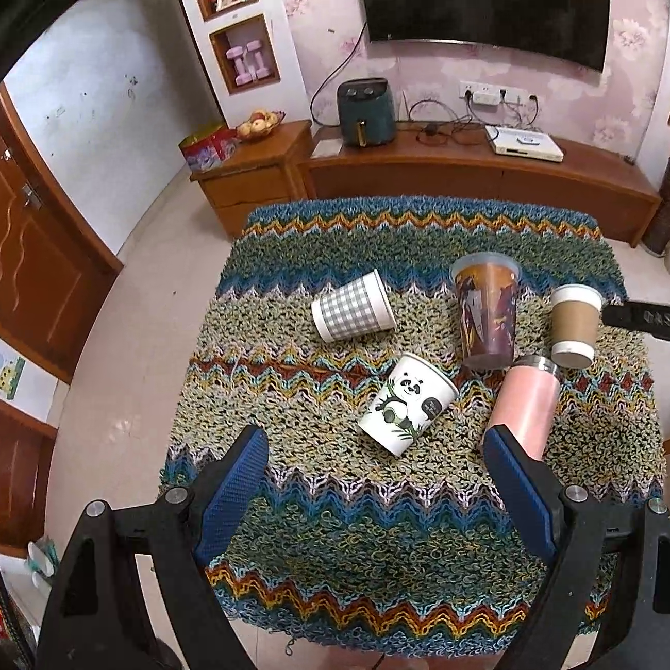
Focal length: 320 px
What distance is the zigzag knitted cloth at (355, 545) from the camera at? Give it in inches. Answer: ~11.0 inches.
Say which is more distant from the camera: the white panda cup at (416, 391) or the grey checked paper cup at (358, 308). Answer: The grey checked paper cup.
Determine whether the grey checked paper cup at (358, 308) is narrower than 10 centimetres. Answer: Yes.
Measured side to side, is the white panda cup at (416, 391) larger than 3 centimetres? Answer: Yes.
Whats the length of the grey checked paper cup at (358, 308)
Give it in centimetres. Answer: ~8.6 centimetres.
